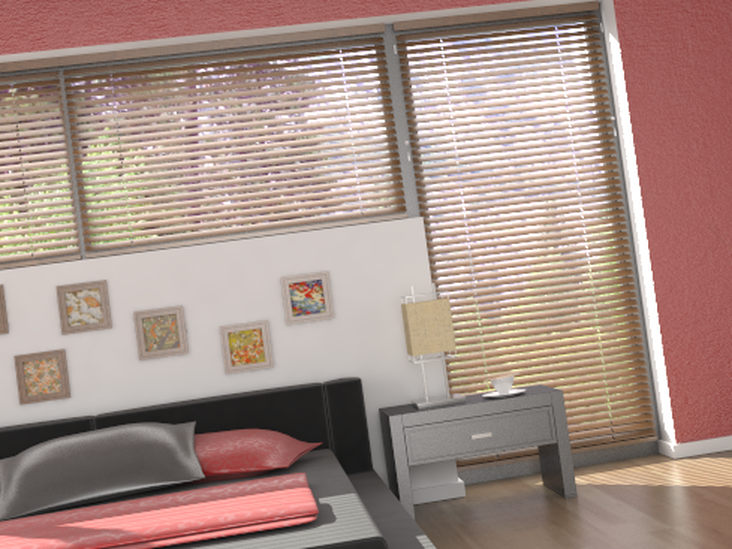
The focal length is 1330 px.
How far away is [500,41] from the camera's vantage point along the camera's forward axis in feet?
19.7

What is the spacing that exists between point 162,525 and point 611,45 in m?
3.33

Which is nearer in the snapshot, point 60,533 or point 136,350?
point 60,533

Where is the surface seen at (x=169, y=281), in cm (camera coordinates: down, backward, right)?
(3, -557, -81)

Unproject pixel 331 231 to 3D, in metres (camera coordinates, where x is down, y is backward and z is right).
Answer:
(-0.18, -5.63, -0.14)

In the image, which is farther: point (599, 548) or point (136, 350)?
point (136, 350)

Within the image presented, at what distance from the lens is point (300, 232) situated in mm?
5619

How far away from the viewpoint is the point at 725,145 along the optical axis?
19.4ft

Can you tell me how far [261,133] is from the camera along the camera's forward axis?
19.5ft

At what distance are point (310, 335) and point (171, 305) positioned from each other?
0.59 m

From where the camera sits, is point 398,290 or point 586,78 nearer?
point 398,290

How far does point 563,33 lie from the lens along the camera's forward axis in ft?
19.8

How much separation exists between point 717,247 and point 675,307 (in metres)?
0.33

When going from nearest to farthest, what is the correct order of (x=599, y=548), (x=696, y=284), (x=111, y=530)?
(x=111, y=530)
(x=599, y=548)
(x=696, y=284)

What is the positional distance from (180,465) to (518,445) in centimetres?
134

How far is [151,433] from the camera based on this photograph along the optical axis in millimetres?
4872

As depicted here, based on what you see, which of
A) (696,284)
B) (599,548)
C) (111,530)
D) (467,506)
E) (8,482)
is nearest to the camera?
(111,530)

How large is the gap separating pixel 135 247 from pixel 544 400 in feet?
6.29

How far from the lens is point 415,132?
600 centimetres

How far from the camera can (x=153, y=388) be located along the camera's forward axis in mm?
5550

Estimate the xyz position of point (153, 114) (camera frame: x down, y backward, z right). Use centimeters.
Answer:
(-71, -591, -94)

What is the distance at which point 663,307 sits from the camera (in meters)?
5.85

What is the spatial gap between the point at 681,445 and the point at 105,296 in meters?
2.57
